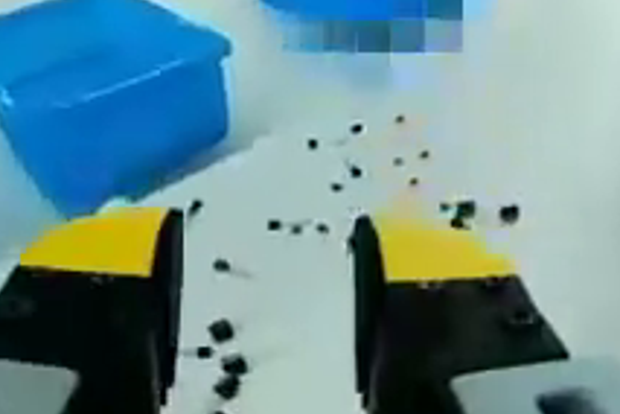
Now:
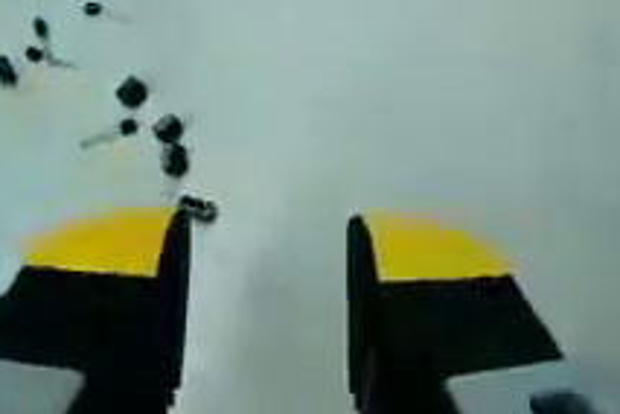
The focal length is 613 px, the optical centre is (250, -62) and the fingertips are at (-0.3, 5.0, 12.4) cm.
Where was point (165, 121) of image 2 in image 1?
[233, 358]
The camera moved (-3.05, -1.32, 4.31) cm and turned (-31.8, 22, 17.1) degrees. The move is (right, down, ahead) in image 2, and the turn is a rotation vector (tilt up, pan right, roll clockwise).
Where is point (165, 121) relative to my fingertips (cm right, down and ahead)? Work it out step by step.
Match in image 1: (233, 358)
Lens distortion: too large to triangulate
Estimated depth ~ 17.3 cm
Right of the camera ~ -2.5 cm
Down from the camera ~ 5.4 cm
From the fingertips = (right, down, depth) - fingertips = (-2.5, 5.4, 17.3) - (-0.3, 5.0, 12.4) = (-2.2, 0.4, 4.9) cm
Between the fingers? no
